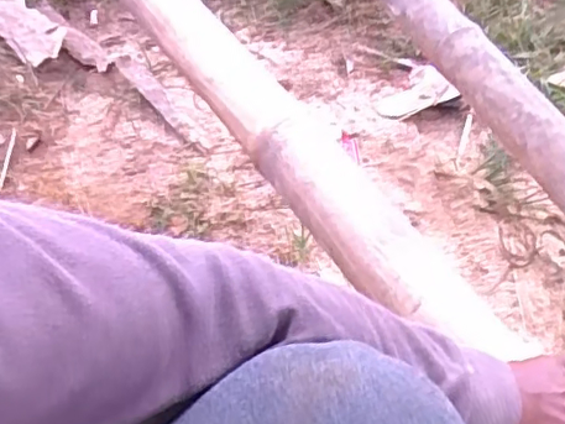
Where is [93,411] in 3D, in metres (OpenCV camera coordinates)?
(-0.072, 0.075, 0.261)

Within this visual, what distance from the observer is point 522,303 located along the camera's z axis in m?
0.842

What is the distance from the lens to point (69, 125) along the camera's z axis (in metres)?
0.977

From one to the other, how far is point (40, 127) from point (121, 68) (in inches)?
5.87

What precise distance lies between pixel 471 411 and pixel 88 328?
237mm

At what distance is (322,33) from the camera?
1.187 metres

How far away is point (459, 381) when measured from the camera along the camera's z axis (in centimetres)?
39.2

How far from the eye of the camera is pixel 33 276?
24.1 centimetres

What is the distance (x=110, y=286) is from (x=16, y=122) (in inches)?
31.24

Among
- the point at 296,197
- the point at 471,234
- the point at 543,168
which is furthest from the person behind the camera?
the point at 471,234

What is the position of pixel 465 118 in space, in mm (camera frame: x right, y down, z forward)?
(283, -146, 1090)

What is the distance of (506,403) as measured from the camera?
41.8 centimetres

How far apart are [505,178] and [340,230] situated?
1.449ft

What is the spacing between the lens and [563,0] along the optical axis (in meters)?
1.276

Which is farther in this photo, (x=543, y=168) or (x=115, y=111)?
(x=115, y=111)

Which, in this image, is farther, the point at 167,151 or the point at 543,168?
the point at 167,151

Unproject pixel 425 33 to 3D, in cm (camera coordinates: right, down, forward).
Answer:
(19.7, -24.5, 96.5)

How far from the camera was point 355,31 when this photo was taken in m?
1.206

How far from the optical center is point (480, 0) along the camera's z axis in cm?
127.1

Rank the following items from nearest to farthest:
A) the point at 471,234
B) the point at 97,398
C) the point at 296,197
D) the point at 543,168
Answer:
the point at 97,398
the point at 296,197
the point at 543,168
the point at 471,234

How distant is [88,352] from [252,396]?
67mm

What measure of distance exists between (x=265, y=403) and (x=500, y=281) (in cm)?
65.6
